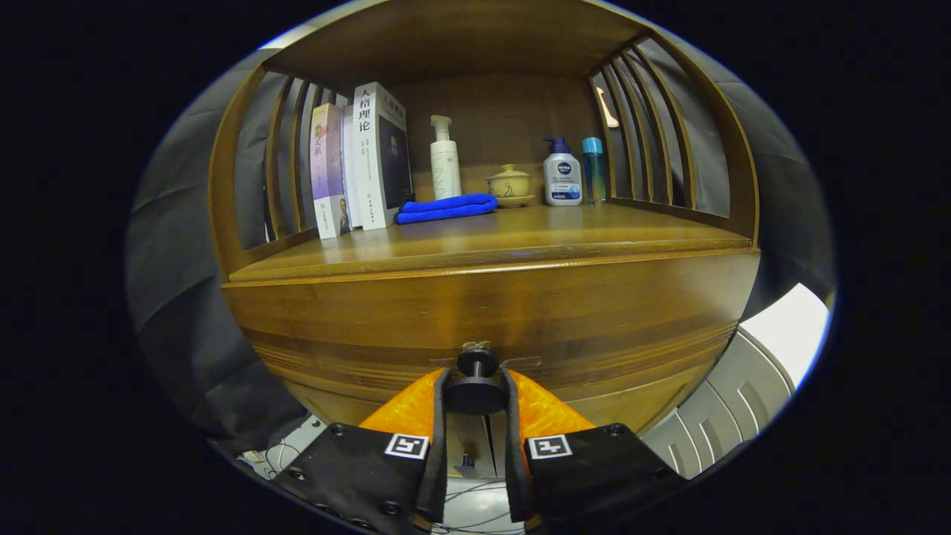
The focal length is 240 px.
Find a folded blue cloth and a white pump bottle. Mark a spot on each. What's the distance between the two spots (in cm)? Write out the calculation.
Folded blue cloth: pixel (446, 207), depth ≈ 30.2 cm
White pump bottle: pixel (443, 159), depth ≈ 32.6 cm
Offset across the image ≈ 10.2 cm
Depth offset = 32.6 − 30.2 = 2.4 cm
Straight-line distance = √(offset across the image² + depth offset²) = √(10.2² + 2.4²) = 10.5 cm
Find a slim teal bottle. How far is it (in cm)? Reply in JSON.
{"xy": [593, 169], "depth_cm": 33.9}
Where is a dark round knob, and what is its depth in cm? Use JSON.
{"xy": [477, 383], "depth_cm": 11.6}
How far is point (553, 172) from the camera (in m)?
0.346
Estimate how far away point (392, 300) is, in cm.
14.0
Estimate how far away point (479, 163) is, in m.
0.422
